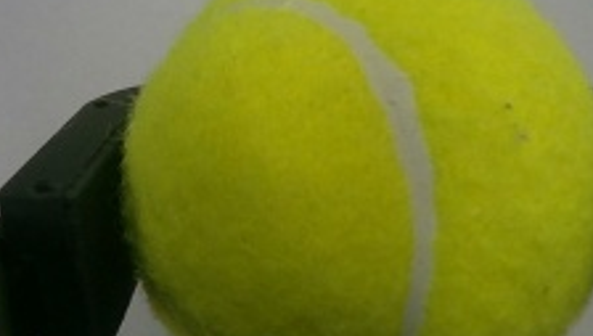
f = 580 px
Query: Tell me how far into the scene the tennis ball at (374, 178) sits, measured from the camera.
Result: Its depth is about 62 mm.
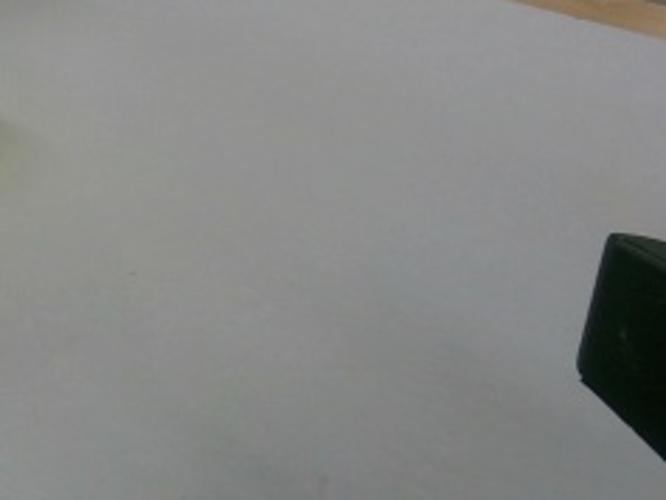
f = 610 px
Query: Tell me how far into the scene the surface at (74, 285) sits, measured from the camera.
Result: Its depth is about 212 mm.
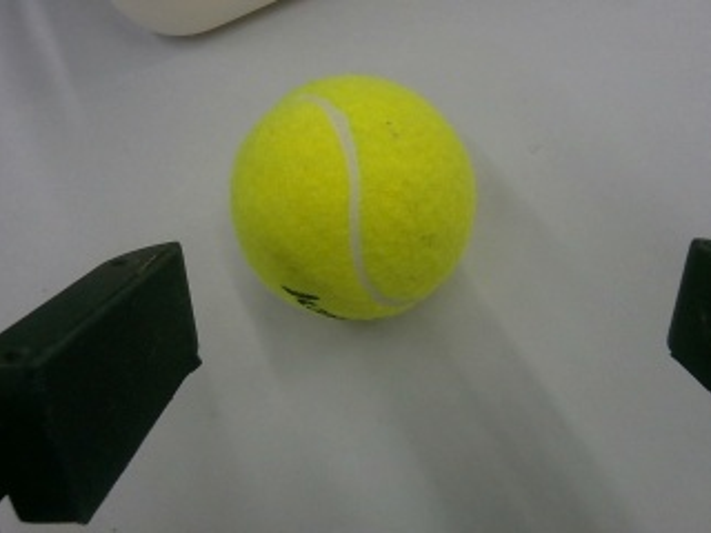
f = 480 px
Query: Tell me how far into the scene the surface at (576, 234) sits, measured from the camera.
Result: Its depth is about 163 mm.
